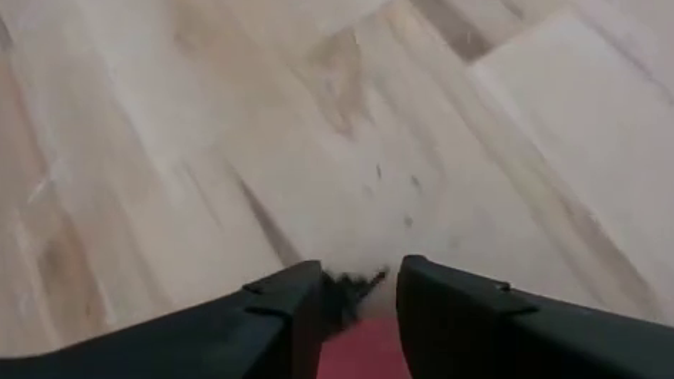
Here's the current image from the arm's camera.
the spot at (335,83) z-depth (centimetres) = 13.3
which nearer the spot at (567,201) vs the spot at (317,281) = spot at (317,281)
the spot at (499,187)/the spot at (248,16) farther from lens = spot at (248,16)
